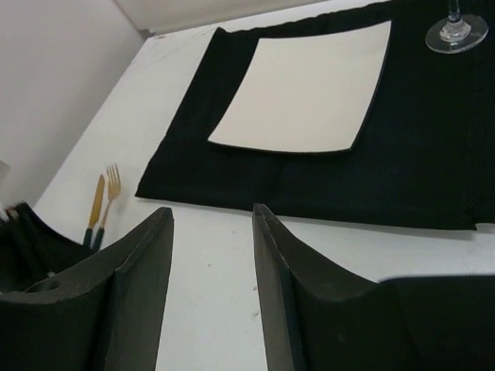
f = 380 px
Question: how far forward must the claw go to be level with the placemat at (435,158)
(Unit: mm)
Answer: 158mm

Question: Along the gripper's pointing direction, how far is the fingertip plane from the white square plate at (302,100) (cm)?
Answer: 30.0cm

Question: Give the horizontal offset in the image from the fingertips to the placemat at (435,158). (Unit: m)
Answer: 0.212m to the right

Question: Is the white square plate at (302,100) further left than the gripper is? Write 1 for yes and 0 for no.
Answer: 0

